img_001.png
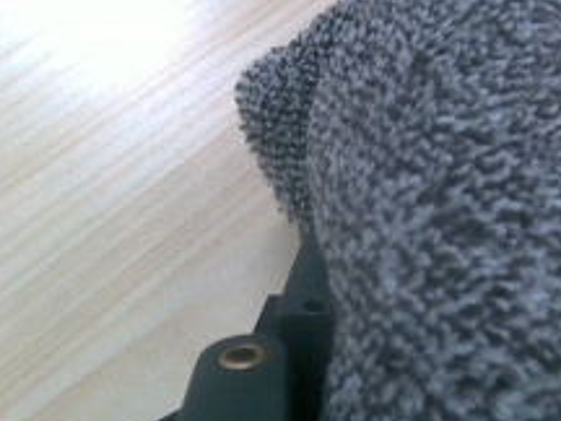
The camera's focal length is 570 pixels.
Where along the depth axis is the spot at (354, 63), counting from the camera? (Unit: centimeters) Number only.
8.1

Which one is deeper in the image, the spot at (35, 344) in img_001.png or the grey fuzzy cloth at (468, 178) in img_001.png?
spot at (35, 344) in img_001.png

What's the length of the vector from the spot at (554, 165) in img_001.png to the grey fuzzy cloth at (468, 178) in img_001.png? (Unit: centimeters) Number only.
1.1

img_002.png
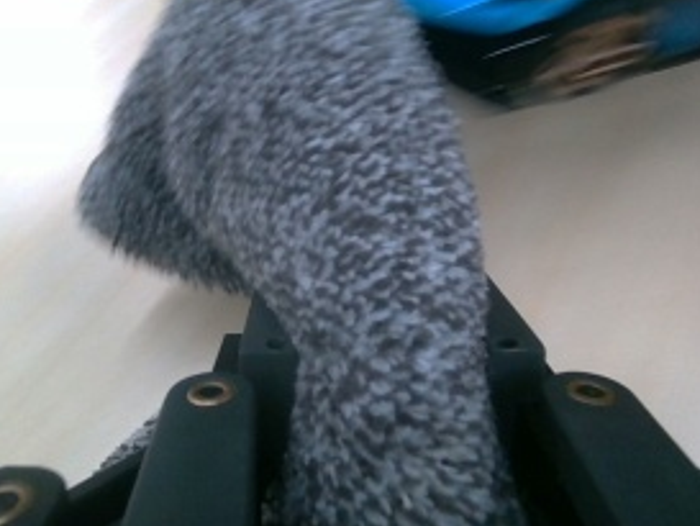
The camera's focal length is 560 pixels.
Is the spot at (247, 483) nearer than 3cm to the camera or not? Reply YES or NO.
NO

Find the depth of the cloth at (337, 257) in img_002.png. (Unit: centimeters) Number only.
6.7

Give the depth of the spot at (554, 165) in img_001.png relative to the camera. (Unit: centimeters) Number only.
6.4

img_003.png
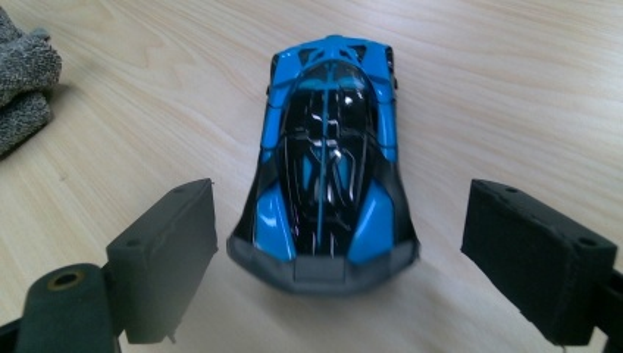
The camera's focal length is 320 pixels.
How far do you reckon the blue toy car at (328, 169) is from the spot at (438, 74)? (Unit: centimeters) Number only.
11.0

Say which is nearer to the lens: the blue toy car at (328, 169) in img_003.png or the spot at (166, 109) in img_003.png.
blue toy car at (328, 169) in img_003.png

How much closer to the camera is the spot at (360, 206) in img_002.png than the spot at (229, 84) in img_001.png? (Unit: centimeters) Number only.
11.0

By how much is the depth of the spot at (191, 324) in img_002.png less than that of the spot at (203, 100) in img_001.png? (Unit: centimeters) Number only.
3.3

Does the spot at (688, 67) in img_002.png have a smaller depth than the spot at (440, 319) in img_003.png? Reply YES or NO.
NO

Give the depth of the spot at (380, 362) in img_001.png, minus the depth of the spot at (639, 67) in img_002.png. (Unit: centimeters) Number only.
-8.0

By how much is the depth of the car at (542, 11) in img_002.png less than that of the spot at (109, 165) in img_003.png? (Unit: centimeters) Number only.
5.6

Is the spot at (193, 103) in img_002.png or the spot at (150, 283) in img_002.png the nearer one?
spot at (193, 103) in img_002.png

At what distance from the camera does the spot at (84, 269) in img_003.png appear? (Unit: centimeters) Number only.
6.1

